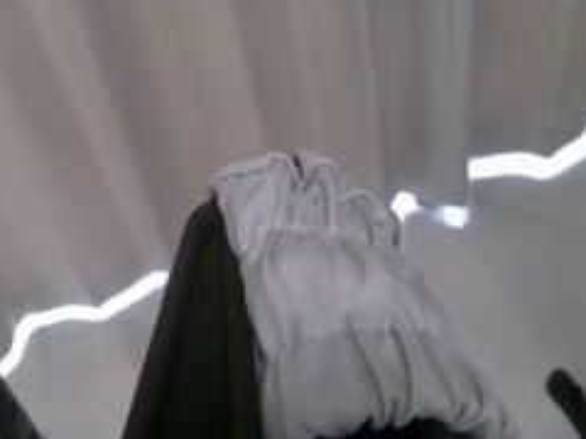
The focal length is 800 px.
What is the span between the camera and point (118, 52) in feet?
4.09

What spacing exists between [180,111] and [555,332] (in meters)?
0.78

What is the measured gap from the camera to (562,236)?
163.4cm

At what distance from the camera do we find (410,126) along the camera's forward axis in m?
1.55

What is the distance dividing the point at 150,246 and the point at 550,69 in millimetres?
830

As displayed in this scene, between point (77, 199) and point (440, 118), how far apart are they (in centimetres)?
69.1

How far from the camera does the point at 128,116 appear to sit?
1.33 metres

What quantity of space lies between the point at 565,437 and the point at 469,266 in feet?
1.25

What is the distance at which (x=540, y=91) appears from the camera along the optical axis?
63.46 inches

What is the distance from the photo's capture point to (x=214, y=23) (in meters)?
1.27

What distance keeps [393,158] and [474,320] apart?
0.34m

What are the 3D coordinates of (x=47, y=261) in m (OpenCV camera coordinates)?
(-0.475, 0.081, 1.503)

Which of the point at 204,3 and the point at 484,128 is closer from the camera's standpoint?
the point at 204,3

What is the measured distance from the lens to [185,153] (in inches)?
56.69

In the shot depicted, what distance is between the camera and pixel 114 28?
1.22 m

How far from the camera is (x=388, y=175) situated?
62.95 inches

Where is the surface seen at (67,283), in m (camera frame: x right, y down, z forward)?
(-0.453, 0.129, 1.563)

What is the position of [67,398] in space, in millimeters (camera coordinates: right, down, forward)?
(-437, 349, 1501)

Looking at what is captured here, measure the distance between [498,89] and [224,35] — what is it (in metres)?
0.57
